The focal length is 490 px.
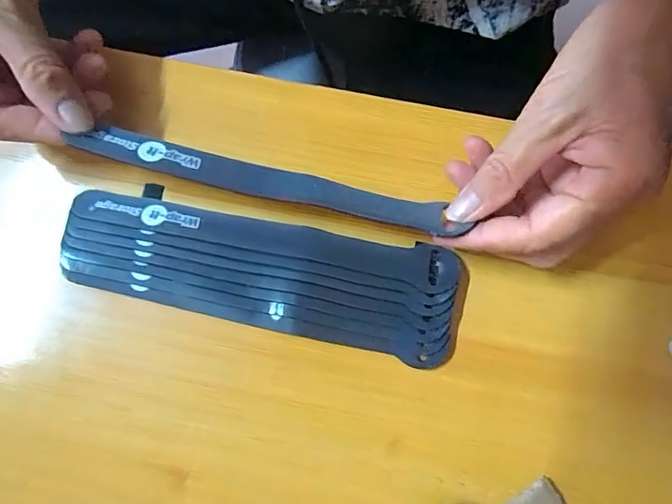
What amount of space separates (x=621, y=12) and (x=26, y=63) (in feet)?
0.827

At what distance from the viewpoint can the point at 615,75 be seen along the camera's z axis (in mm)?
186

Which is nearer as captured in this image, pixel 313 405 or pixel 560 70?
pixel 560 70

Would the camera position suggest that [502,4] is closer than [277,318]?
No

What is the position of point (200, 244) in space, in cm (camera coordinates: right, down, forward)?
(-7.0, -0.4, 25.2)

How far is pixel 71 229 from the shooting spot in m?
0.252

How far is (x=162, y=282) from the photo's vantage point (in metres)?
0.250

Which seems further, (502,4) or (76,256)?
(502,4)

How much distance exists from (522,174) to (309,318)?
0.123 metres

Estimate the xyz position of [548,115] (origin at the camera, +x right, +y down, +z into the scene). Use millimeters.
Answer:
(86, -55, 198)

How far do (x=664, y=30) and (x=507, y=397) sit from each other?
0.172 meters

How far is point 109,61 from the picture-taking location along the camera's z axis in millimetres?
256

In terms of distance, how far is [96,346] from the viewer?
0.258m

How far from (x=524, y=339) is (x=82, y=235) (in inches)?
9.18

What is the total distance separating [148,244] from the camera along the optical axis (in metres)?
0.251

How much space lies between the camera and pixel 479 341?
24.8 cm

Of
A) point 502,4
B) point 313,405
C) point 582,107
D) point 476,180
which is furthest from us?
point 502,4

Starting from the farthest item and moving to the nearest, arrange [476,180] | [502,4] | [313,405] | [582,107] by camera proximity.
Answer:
[502,4], [313,405], [476,180], [582,107]

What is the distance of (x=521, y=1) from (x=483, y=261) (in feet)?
0.622

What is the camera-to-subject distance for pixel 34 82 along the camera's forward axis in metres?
0.220

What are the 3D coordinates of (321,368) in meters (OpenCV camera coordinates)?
(-0.007, 0.059, 0.247)

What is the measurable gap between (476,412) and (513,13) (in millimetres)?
259

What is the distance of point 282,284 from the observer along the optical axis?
0.253 metres
